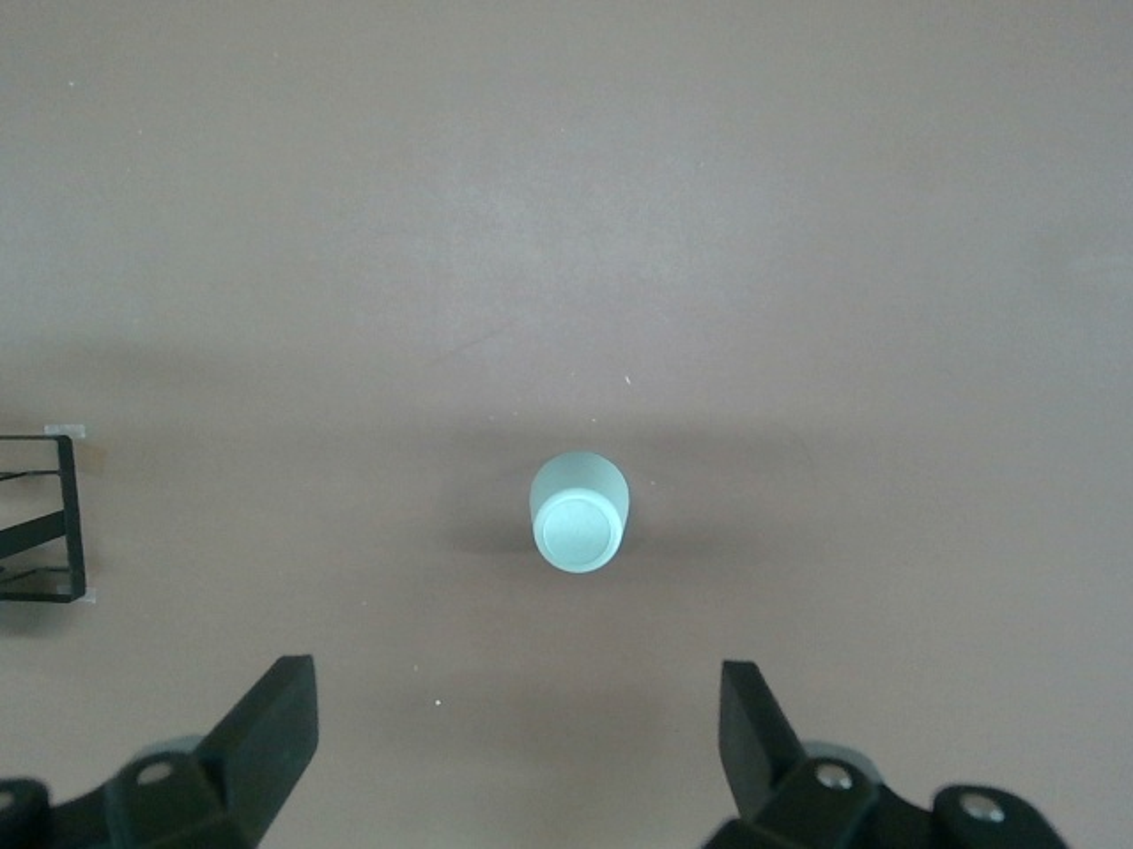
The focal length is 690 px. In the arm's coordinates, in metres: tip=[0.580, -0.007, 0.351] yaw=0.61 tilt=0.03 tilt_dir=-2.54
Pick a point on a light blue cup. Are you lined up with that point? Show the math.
Light blue cup: pixel (579, 494)
Going straight down, the gripper lands at: (567, 453)
Offset right in the picture ≈ 0.010 m
Offset up in the picture ≈ -0.015 m
Picture right, in the arm's axes = (cos(yaw), sin(yaw)) = (cos(0.61), sin(0.61)) = (0.820, 0.573)
Picture up, in the arm's axes = (-sin(yaw), cos(yaw)) = (-0.573, 0.820)
Move = offset right × picture right + offset up × picture up = 0.010 × (0.820, 0.573) + (-0.015) × (-0.573, 0.820) = (0.017, -0.007) m
Target = tip + move = (0.580, -0.007) + (0.017, -0.007) = (0.597, -0.014) m
Length of the move = √(0.017² + (-0.007)²) = 0.018 m
Lined up (within 0.02 m)? 0.018 < 0.02, so yes
